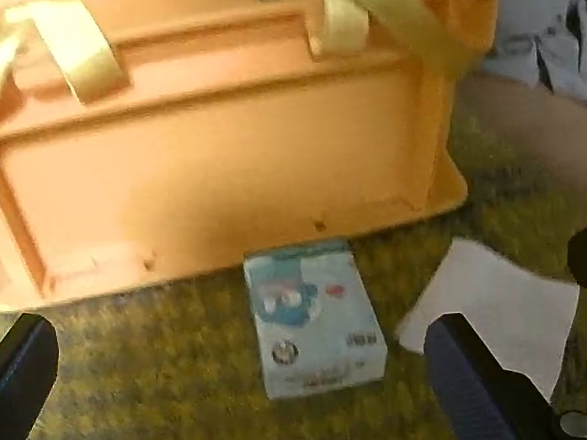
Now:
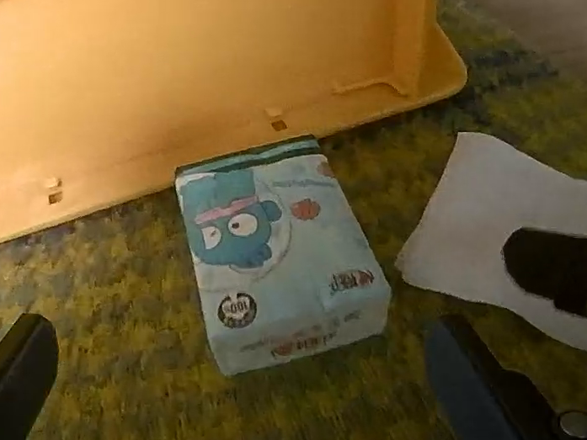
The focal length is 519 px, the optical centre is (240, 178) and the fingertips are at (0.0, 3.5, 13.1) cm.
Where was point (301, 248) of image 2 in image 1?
[329, 316]
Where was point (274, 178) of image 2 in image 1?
[314, 267]
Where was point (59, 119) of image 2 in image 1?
[161, 210]
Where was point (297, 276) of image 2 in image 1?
[325, 334]
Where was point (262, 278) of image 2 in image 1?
[301, 334]
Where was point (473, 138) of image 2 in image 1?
[464, 244]
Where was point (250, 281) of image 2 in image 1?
[294, 335]
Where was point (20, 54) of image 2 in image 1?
[141, 163]
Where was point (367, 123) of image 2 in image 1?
[386, 228]
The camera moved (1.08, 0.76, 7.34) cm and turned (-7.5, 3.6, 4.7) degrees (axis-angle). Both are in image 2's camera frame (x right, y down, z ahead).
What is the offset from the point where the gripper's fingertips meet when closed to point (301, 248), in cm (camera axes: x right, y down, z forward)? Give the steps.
Same point in image 1: (329, 316)
Lens distortion: too large to triangulate
Depth by eye ~ 14.7 cm
Right of the camera = (x - centre x) * depth / focal length = (301 - 240) * 14.7 / 519 = 1.7 cm
Down from the camera = (y - centre y) * depth / focal length = (248 - 178) * 14.7 / 519 = 2.0 cm
Offset = (right, down, depth) - fingertips = (1.7, 2.0, 14.7) - (0.0, 3.5, 13.1) = (1.7, -1.5, 1.6) cm
Between the fingers? no
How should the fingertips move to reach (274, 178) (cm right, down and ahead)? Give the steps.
Same point in image 1: (314, 267)
Lens distortion: too large to triangulate
Depth by eye ~ 16.8 cm
Right of the camera = (x - centre x) * depth / focal length = (274 - 240) * 16.8 / 519 = 1.1 cm
Down from the camera = (y - centre y) * depth / focal length = (178 - 178) * 16.8 / 519 = 0.0 cm
Offset = (right, down, depth) - fingertips = (1.1, 0.0, 16.8) - (0.0, 3.5, 13.1) = (1.1, -3.5, 3.7) cm
Between the fingers? no
